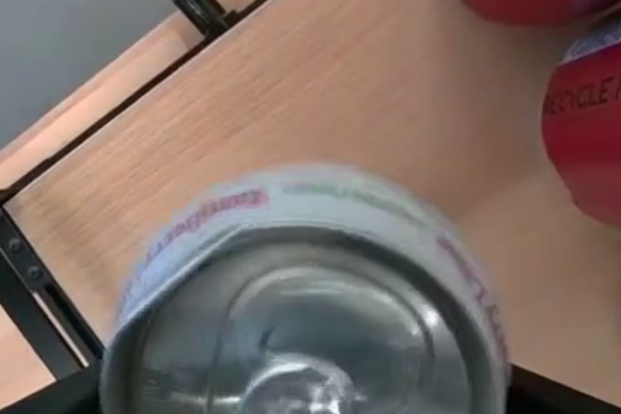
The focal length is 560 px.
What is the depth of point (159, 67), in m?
0.320
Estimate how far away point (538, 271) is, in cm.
18.3
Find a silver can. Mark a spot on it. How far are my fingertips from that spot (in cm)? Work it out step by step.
Where the fingertips would meet: at (308, 386), depth ~ 11.0 cm
Silver can: at (305, 375), depth ~ 7.7 cm
Ahead = object depth - fingertip depth = 7.7 - 11.0 = -3.3 cm
Right of the fingertips ~ -0.3 cm
Down from the fingertips ~ -0.7 cm
Straight-line distance = sqrt(ahead**2 + right**2 + down**2) = sqrt((-3.3)**2 + (-0.3)**2 + (-0.7)**2) = 3.4 cm
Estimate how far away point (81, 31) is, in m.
1.142
